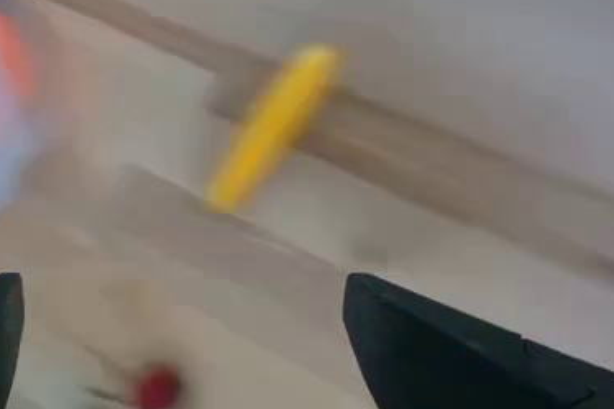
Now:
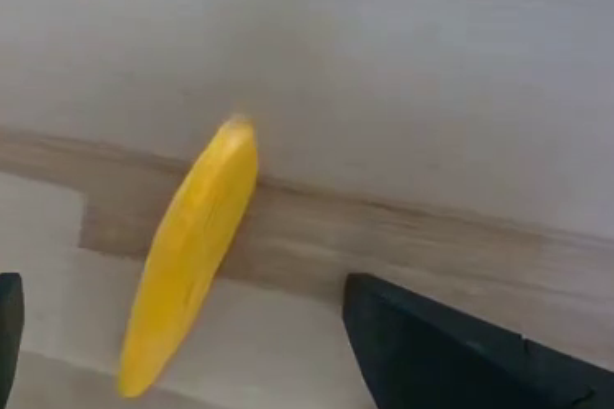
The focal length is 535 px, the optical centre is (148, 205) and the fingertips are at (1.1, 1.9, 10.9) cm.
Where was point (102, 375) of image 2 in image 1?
[196, 197]
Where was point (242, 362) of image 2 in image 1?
[292, 207]
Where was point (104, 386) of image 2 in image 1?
[197, 206]
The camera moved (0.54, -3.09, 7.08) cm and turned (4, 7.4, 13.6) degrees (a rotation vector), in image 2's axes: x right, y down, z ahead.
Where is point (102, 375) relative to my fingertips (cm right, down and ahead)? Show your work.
Same point in image 1: (196, 197)
Lens distortion: small
Without the rotation = (196, 197) rotated by (-4, -7.4, -13.6) degrees = (129, 231)
Shift in y = 231 − 375 = -144 px
Pixels from centre = 231 − 205 = 26 px
Depth = (focal length × move down − pixels from centre × move ahead) / shift = (535 × (-3.09) − 26 × 7.08) / (-144) = (-1653.15 − 184.08) / (-144) = -1837.23 / (-144) = 12.8 cm
Right of the camera = (x − centre x) × depth / focal length = (102 − 148) × 12.8 / 535 = -1.1 cm
Down from the camera = (y − centre y) × depth / focal length = (375 − 205) × 12.8 / 535 = 4.1 cm
From the fingertips = (right, down, depth) − fingertips = (-1.1, 4.1, 12.8) − (1.1, 1.9, 10.9) = (-2.2, 2.2, 1.9) cm
Between the fingers? no
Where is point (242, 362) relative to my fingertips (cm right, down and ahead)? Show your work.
Same point in image 1: (292, 207)
Lens distortion: small
Without the rotation = (292, 207) rotated by (-4, -7.4, -13.6) degrees = (222, 219)
Shift in y = 219 − 362 = -143 px
Pixels from centre = 219 − 205 = 14 px
Depth = (focal length × move down − pixels from centre × move ahead) / shift = (535 × (-3.09) − 14 × 7.08) / (-143) = (-1653.15 − 99.12) / (-143) = -1752.27 / (-143) = 12.3 cm
Right of the camera = (x − centre x) × depth / focal length = (242 − 148) × 12.3 / 535 = 2.2 cm
Down from the camera = (y − centre y) × depth / focal length = (362 − 205) × 12.3 / 535 = 3.6 cm
From the fingertips = (right, down, depth) − fingertips = (2.2, 3.6, 12.3) − (1.1, 1.9, 10.9) = (1.1, 1.7, 1.4) cm
Between the fingers? no
